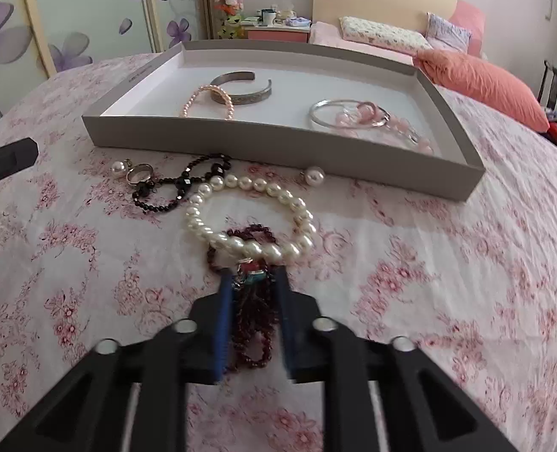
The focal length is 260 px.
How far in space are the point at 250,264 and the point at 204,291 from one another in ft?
0.090

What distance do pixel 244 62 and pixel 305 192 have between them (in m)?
0.236

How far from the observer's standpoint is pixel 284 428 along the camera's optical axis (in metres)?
0.090

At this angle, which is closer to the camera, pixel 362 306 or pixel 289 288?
pixel 289 288

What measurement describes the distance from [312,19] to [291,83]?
6.575 ft

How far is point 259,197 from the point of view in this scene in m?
0.165

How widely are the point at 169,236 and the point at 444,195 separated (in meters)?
0.192

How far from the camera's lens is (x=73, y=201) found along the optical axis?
0.155 meters

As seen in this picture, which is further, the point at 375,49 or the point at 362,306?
the point at 375,49

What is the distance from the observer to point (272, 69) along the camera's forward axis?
11.24 inches

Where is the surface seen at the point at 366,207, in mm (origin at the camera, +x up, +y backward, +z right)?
(12, -163, 57)

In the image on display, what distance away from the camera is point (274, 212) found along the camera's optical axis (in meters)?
0.158

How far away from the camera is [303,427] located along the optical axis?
0.091 meters

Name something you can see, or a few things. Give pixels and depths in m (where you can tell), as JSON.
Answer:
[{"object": "white pearl bracelet", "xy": [251, 223]}, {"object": "metal cuff", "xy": [242, 87], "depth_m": 0.252}, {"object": "loose pearl", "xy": [315, 176], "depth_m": 0.167}, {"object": "tray", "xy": [255, 143], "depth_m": 0.164}, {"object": "dark red bead strand", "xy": [255, 317]}, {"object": "silver bangle", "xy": [344, 115]}]

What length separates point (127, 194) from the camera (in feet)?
0.531

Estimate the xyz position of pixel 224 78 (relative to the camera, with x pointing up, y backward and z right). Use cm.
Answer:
(16.5, -25.5, -5.7)

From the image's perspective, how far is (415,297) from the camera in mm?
128

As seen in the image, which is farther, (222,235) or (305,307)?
(222,235)
